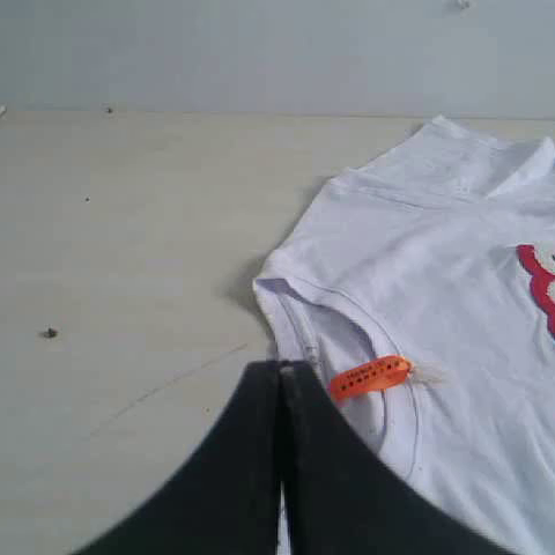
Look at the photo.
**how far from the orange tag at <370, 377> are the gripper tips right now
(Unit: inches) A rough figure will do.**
8 in.

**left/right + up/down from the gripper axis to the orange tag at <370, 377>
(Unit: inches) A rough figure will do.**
Right 2 in / down 4 in.

